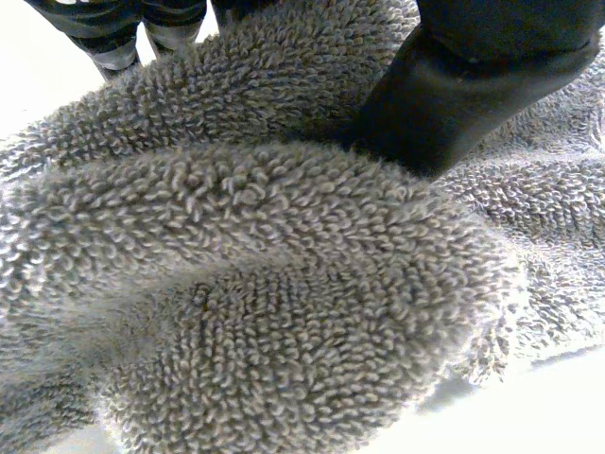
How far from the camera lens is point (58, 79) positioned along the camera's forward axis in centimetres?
54.3

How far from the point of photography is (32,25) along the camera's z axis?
510mm

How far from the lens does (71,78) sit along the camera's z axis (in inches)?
21.80

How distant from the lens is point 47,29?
522mm

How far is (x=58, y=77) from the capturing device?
0.54 m

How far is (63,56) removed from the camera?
54.1 cm
